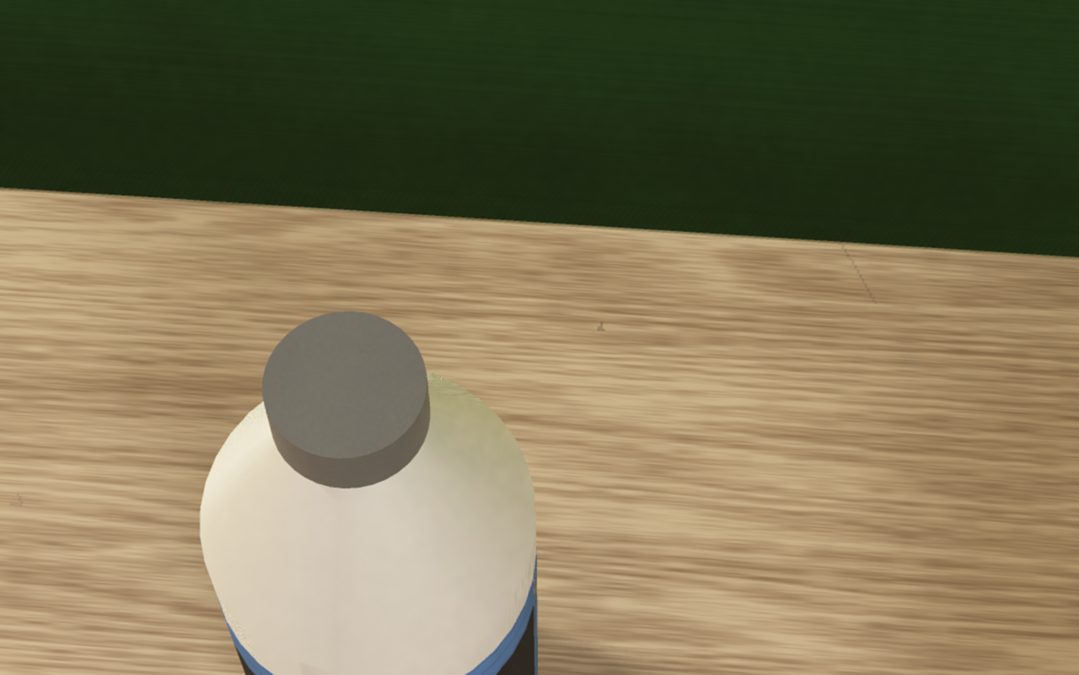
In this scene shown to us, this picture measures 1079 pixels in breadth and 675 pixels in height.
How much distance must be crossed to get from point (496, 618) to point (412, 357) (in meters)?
0.069

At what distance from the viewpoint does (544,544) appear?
58.3cm

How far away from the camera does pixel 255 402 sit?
1.980 ft

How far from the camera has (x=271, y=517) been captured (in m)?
0.415

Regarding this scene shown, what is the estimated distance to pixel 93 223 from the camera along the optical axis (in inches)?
24.86

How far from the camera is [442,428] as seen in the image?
1.369 feet

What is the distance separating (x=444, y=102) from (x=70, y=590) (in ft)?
1.228

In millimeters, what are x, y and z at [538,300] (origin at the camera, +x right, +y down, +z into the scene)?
(0, -11, 619)

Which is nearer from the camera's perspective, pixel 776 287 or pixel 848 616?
pixel 848 616

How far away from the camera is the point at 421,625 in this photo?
0.423 metres

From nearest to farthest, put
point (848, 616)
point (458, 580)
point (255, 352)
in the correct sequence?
point (458, 580) < point (848, 616) < point (255, 352)

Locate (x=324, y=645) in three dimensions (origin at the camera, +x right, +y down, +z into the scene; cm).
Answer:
(-4.2, 6.1, 42.3)

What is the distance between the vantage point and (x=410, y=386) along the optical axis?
0.391m

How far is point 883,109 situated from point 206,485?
1.641ft

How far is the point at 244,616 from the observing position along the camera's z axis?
0.430 meters

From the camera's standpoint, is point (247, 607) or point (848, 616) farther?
point (848, 616)

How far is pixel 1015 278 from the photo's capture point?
622mm

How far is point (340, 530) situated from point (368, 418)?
0.030 m

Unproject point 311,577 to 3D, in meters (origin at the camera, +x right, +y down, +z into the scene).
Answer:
(-0.044, 0.046, 0.415)

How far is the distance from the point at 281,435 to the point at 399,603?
5.0cm

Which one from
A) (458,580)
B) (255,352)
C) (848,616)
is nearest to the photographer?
(458,580)

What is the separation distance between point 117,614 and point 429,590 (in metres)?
0.181
